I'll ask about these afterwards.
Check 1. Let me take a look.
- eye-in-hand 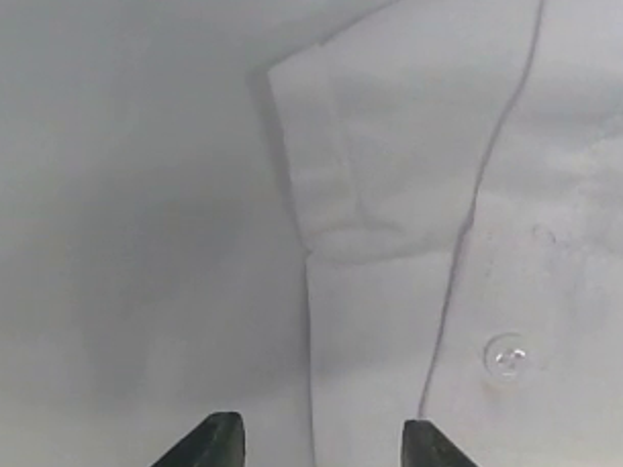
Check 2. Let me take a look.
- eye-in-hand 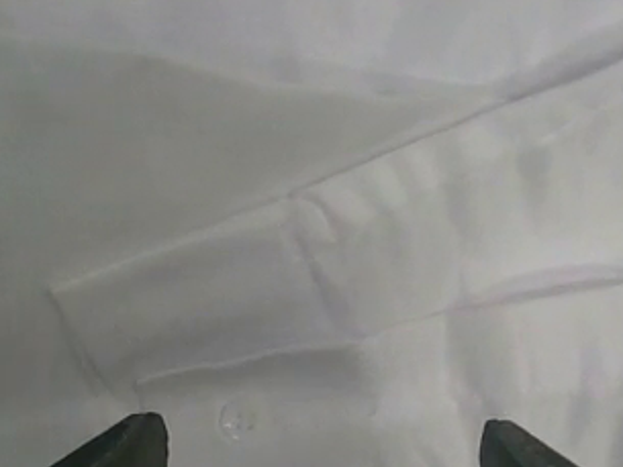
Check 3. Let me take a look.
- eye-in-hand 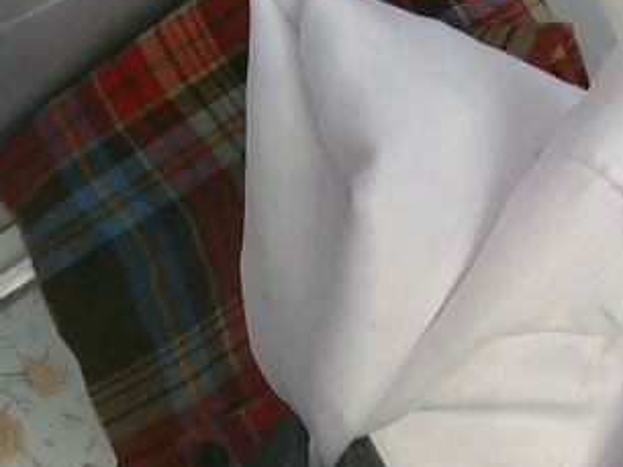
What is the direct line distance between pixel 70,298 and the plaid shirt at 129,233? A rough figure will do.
about 4cm
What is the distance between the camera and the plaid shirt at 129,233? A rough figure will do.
about 28cm
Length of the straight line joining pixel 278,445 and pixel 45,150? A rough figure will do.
about 19cm
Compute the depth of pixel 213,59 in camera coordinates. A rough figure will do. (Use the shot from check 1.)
about 18cm
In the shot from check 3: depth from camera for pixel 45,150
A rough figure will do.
about 28cm
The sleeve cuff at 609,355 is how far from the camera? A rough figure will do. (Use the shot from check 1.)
about 20cm
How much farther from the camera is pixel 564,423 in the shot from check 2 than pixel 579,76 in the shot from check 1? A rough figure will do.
3cm
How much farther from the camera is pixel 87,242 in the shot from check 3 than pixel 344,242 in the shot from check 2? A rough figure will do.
9cm
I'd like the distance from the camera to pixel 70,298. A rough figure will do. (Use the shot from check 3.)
about 30cm
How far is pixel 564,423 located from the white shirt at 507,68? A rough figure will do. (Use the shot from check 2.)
about 9cm
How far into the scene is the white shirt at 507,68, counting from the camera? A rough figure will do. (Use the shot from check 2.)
about 19cm
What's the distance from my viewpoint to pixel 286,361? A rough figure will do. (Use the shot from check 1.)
about 20cm
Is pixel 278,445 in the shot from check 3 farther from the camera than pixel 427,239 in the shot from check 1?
no
